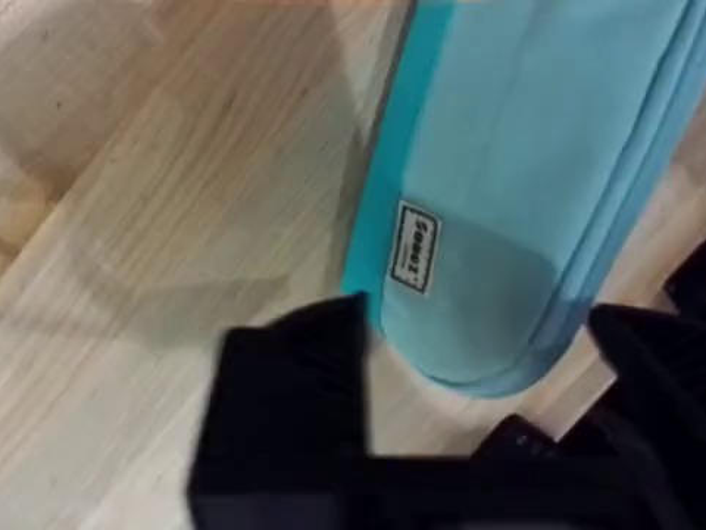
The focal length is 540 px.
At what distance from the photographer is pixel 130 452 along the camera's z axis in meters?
0.25

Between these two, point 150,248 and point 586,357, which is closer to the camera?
point 150,248

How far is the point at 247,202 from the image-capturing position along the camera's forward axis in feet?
0.72

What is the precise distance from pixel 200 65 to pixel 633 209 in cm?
15.8

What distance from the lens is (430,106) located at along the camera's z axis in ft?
0.68

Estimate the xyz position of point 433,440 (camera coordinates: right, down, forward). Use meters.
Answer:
(0.051, 0.111, 0.337)

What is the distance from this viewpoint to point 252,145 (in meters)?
0.21

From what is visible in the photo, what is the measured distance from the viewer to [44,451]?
0.23 m

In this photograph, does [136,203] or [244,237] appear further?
[244,237]

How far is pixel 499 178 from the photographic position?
0.20m

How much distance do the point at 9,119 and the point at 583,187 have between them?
0.19 meters

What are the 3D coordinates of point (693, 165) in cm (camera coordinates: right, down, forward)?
(20.5, -6.0, 32.0)

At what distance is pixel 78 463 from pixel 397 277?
6.51 inches

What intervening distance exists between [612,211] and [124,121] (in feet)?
0.56

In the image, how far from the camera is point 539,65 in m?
0.19

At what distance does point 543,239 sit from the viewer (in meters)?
0.19

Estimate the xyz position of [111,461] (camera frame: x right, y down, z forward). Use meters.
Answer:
(-0.111, 0.090, 0.247)

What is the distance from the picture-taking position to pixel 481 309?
0.20m

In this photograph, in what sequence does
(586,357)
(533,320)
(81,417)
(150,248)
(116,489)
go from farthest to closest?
(586,357), (116,489), (81,417), (150,248), (533,320)

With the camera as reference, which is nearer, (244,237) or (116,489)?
(244,237)

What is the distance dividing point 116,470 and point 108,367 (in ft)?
0.19

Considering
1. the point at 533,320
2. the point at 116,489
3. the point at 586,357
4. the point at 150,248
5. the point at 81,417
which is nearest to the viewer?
the point at 533,320

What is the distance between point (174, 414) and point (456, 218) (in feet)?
0.52
